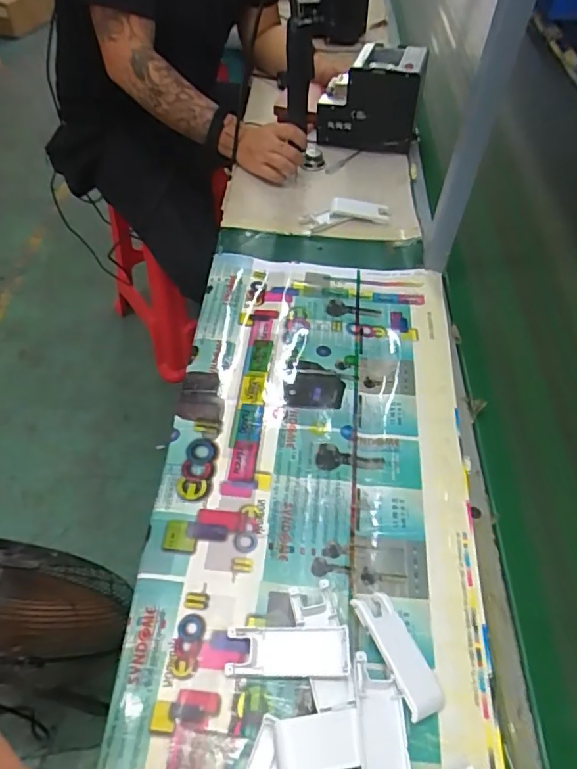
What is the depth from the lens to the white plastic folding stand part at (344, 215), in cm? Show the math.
Opposite edges: (299, 220), (388, 209)
Physical size across the view ~ 15.1 cm
Size in pixels = sqrt((388 - 299)**2 + (220 - 209)**2) = 90 px
Focal length ~ 520 px
Depth = focal length * physical size / size in pixels = 520 * 15.1 / 90 = 87.2 cm
